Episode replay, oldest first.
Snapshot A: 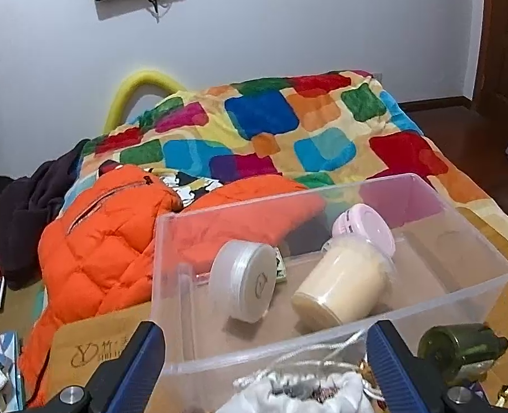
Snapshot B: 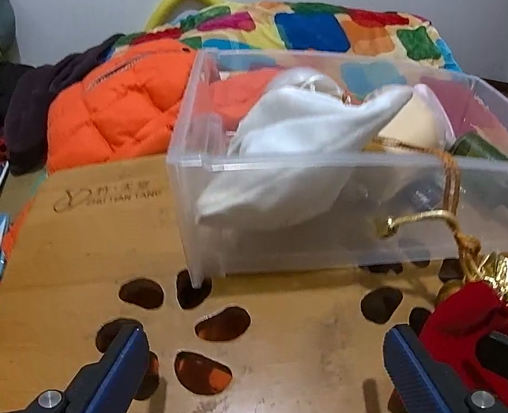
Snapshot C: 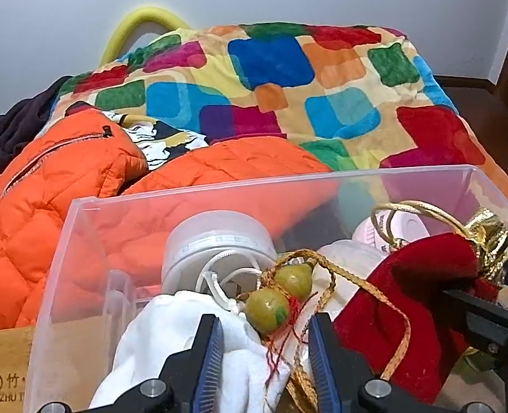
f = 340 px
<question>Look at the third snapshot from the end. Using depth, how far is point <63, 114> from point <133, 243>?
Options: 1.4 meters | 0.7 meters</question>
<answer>1.4 meters</answer>
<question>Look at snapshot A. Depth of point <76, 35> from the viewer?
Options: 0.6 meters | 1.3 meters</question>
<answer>1.3 meters</answer>
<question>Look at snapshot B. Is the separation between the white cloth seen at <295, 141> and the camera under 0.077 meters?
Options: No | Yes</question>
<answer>No</answer>
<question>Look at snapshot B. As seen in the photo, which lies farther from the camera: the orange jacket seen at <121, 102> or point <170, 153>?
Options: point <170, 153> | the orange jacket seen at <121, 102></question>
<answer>the orange jacket seen at <121, 102></answer>
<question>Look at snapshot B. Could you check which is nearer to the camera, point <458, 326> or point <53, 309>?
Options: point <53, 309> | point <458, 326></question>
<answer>point <458, 326></answer>
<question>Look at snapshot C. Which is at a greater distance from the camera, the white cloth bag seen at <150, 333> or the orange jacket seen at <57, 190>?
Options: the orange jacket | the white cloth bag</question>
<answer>the orange jacket</answer>
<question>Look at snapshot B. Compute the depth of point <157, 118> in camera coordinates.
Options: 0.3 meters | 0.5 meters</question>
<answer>0.3 meters</answer>
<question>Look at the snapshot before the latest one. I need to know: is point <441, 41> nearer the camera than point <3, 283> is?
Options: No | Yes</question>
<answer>No</answer>
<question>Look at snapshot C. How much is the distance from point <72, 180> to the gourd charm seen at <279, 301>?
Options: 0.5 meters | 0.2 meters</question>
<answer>0.2 meters</answer>
